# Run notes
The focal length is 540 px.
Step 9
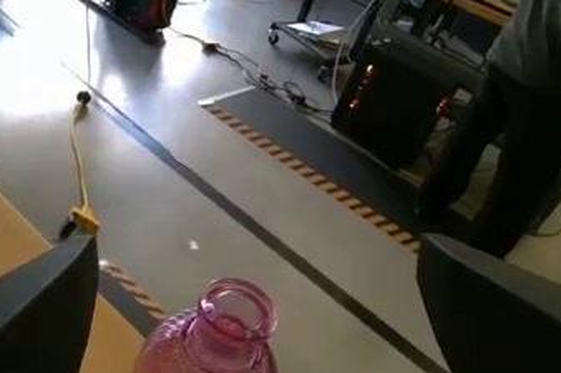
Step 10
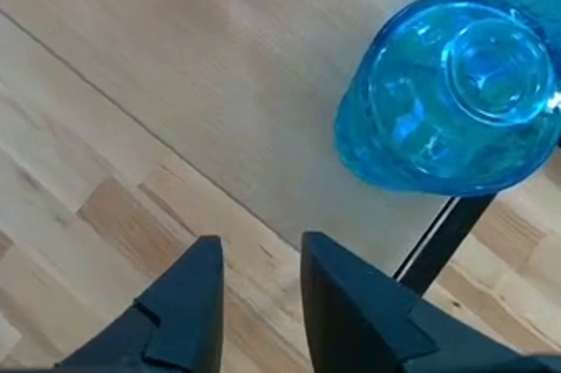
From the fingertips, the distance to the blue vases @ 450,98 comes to 9.0 cm.
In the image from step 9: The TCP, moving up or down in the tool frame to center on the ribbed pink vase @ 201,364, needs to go 8.4 cm down.
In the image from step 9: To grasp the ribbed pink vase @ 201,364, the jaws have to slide left.
